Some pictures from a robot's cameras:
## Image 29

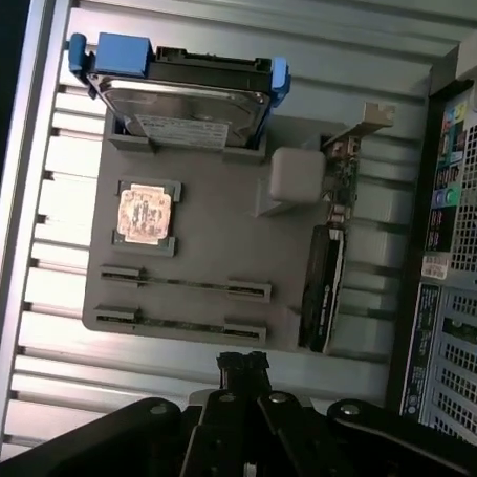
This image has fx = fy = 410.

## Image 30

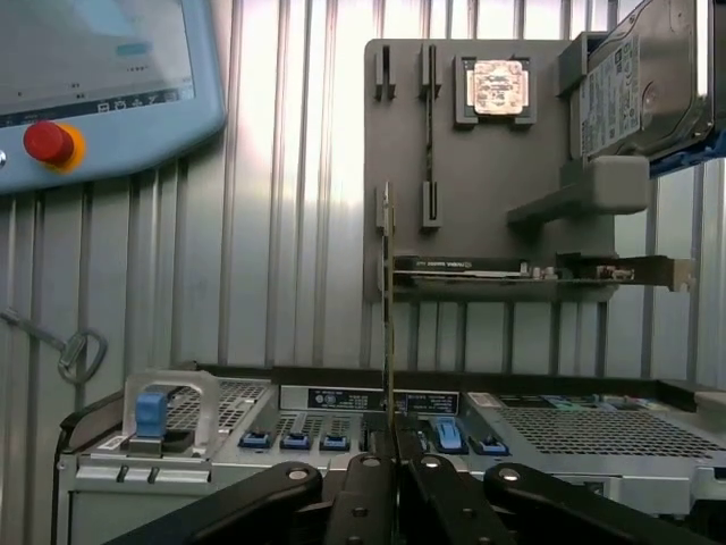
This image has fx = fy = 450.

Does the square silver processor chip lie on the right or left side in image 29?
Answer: left
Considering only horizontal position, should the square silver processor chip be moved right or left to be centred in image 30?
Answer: left
